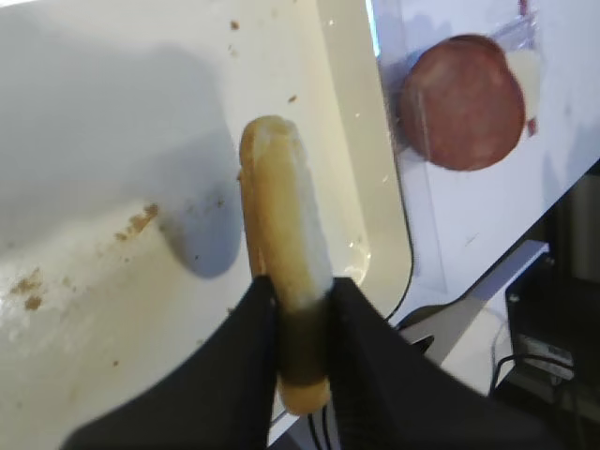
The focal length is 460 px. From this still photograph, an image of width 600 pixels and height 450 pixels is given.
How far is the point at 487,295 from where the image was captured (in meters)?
0.439

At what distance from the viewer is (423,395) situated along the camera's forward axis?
6.6cm

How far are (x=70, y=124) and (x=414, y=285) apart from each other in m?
0.222

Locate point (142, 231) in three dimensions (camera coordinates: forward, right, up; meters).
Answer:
(0.183, -0.063, -0.011)

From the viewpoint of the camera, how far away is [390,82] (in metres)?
0.235

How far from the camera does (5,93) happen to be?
14.8cm

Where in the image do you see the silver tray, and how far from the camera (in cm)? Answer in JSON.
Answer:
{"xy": [94, 187], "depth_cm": 16.9}

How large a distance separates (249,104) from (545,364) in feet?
1.345

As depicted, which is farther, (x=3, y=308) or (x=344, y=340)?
(x=3, y=308)

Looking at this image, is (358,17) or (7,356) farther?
(358,17)

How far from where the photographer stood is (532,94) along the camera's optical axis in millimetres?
241

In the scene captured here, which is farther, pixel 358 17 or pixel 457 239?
pixel 457 239

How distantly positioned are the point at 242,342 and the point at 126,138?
11.7 cm

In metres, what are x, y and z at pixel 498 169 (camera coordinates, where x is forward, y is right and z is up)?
(0.356, 0.152, 0.026)

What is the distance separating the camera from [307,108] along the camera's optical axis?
0.738ft

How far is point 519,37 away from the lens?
339 mm

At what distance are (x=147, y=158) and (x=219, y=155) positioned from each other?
0.103 ft

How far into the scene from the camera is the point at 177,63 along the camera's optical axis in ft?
0.595
